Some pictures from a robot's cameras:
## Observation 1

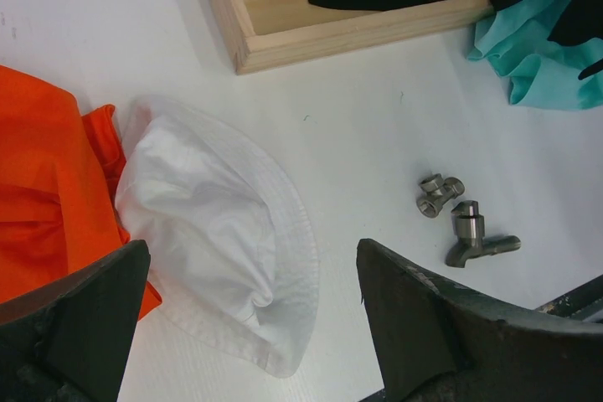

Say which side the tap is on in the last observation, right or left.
Right
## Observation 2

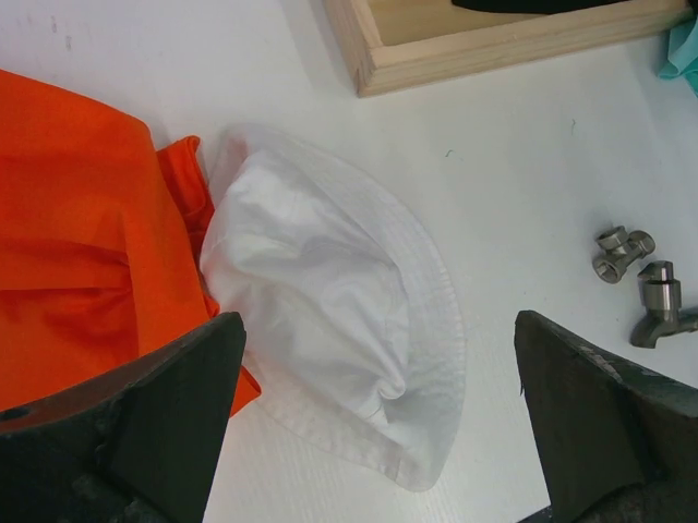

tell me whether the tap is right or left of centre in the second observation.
Right
